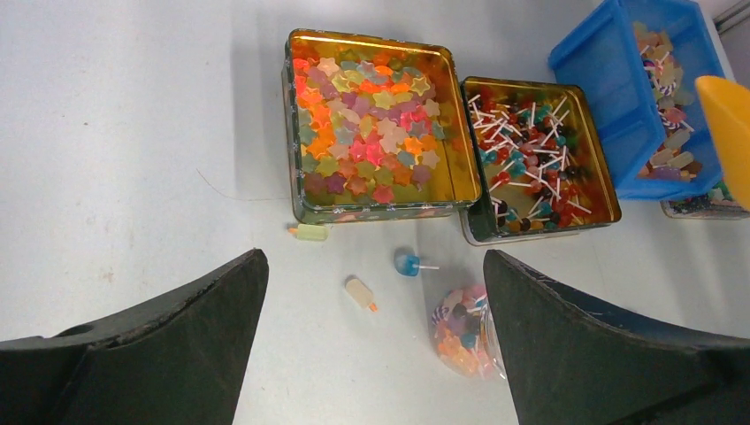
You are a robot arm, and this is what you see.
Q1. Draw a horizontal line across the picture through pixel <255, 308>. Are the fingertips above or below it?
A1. above

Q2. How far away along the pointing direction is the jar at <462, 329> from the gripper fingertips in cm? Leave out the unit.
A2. 5.2

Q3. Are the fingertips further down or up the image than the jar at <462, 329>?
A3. up

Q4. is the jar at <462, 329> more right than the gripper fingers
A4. yes

